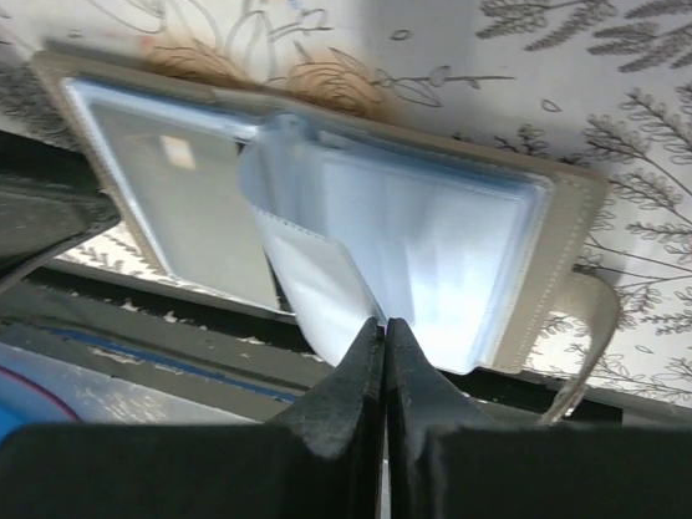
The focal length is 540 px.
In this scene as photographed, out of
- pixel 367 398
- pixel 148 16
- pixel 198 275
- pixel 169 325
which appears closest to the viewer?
pixel 367 398

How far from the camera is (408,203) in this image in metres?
0.137

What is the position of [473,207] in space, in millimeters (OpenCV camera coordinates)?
(31, -13, 130)

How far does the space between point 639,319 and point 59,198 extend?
0.183 metres

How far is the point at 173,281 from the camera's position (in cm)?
25.5

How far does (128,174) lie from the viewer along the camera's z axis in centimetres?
17.9

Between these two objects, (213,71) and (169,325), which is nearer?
(213,71)

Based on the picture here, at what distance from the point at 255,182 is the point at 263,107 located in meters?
0.019

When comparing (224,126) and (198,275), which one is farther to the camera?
(198,275)

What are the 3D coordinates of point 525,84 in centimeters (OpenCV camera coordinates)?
(3.9, -3.8, 11.3)

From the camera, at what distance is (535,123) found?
119mm

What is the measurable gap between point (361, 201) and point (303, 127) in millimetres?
24

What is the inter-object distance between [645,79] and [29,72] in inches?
6.80

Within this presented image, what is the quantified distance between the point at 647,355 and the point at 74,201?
0.193m

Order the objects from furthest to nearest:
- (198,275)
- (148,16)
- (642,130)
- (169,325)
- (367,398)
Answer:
(169,325) → (198,275) → (148,16) → (642,130) → (367,398)

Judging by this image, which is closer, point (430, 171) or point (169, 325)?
point (430, 171)

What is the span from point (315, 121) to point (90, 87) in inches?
2.57

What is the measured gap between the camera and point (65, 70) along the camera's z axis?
6.23 inches

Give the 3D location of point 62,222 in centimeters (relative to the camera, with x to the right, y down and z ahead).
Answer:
(-9.1, -1.2, 18.1)

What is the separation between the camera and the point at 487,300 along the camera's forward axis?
0.157m

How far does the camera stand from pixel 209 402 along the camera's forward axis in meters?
0.375

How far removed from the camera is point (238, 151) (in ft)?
0.493

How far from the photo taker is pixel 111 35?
0.147 m
